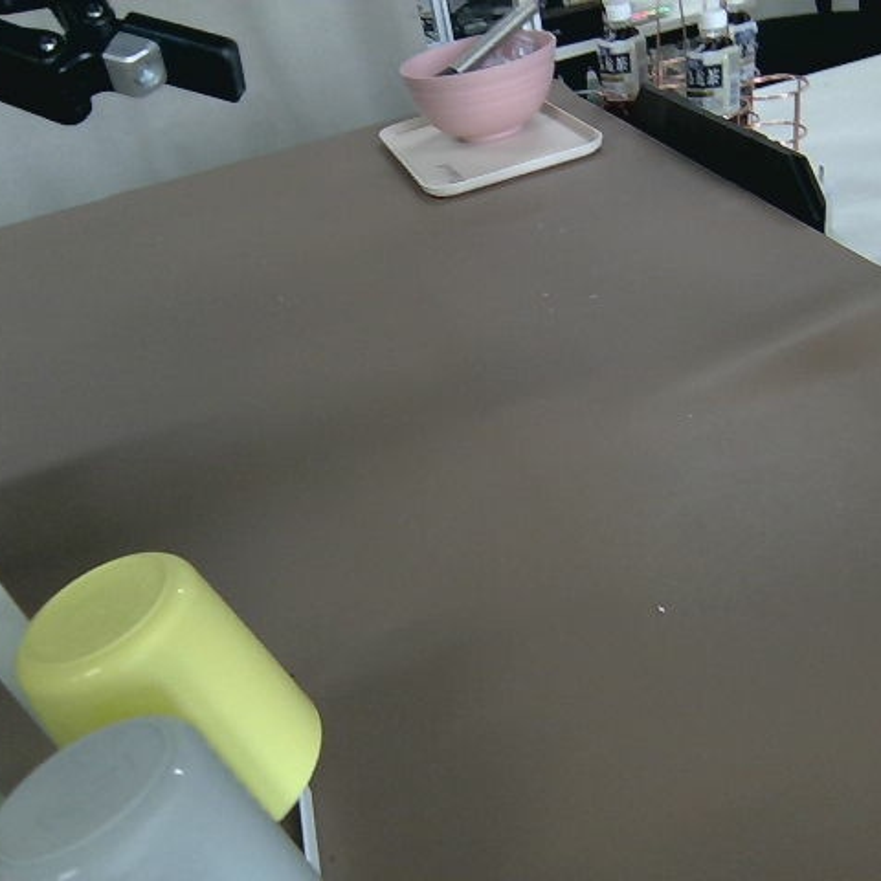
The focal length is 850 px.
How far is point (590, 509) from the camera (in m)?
0.494
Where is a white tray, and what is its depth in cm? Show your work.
Location: (450, 166)
Opposite edges: (398, 160), (601, 138)
Size in pixels = √((601 - 398)² + (160 - 138)²) = 204 px
Real size ≈ 25.5 cm
Distance = focal length × real size / size in pixels = 850 × 25.5 / 204 = 106.2 cm
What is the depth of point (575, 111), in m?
1.098
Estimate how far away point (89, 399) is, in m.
0.718
